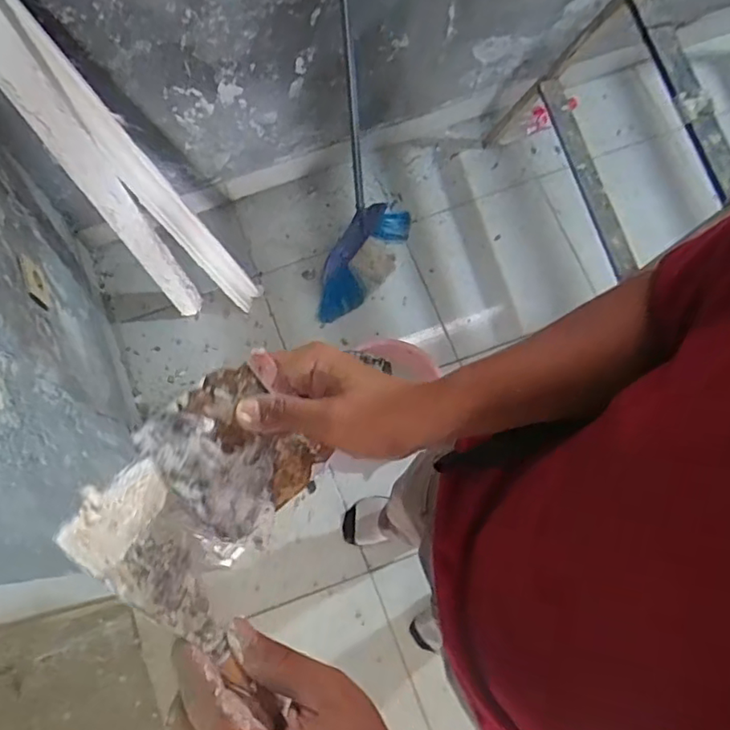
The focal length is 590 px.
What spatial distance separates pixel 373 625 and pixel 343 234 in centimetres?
97.6

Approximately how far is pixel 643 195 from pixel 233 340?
1.269m

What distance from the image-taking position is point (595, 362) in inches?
15.88

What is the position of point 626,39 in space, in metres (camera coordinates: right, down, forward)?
(0.689, -0.859, 1.694)

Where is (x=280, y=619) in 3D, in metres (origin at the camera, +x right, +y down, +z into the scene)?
(-0.196, 0.592, 1.322)

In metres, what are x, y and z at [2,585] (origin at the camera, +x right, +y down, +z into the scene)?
(-0.385, 0.234, 0.583)

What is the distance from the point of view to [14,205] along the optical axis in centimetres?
107.6

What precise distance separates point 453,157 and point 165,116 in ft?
2.696

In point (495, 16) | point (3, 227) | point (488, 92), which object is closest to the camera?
point (3, 227)

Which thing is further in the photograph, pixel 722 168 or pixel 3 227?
pixel 722 168

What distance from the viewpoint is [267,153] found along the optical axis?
151.6 cm

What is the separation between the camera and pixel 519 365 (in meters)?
0.404

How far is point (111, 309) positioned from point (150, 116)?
1.670ft

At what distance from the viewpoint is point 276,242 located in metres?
1.600

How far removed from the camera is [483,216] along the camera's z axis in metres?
1.637

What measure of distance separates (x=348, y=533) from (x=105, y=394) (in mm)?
645

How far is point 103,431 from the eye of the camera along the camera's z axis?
1139 mm

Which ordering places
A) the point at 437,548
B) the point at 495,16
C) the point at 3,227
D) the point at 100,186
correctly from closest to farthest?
1. the point at 437,548
2. the point at 3,227
3. the point at 100,186
4. the point at 495,16

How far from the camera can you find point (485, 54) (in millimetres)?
1542

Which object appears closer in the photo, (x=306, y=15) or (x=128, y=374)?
(x=306, y=15)

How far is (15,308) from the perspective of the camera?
0.918 meters

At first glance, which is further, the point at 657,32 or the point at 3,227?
the point at 657,32

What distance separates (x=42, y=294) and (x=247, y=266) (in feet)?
1.909
